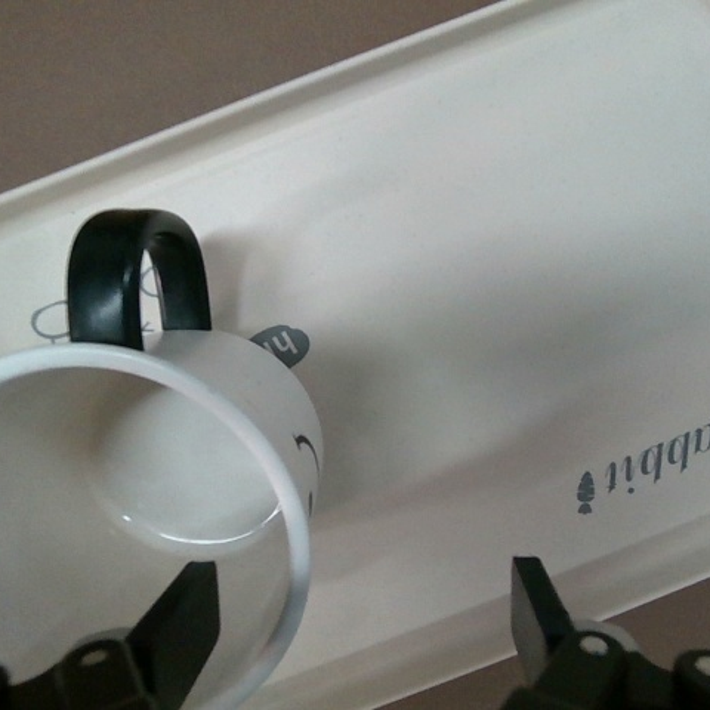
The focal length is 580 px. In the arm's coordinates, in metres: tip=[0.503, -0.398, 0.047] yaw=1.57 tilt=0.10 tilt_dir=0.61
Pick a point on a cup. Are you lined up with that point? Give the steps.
Cup: pixel (107, 459)
Where the gripper would land: (367, 503)
Error right in the image ≈ -0.093 m
Error up in the image ≈ 0.022 m
Image right, in the arm's axes = (cos(yaw), sin(yaw)) = (cos(1.57), sin(1.57)) = (0.001, 1.000)
Image up, in the arm's axes = (-sin(yaw), cos(yaw)) = (-1.000, 0.001)
Move = error right * image right + error up * image up = -0.093 * (0.001, 1.000) + 0.022 * (-1.000, 0.001) = (-0.022, -0.093) m
Target = tip + move = (0.503, -0.398) + (-0.022, -0.093) = (0.481, -0.491) m
Length of the move = sqrt((-0.022)^2 + (-0.093)^2) = 0.096 m
Lined up (within 0.02 m)? 0.096 >= 0.02, so no
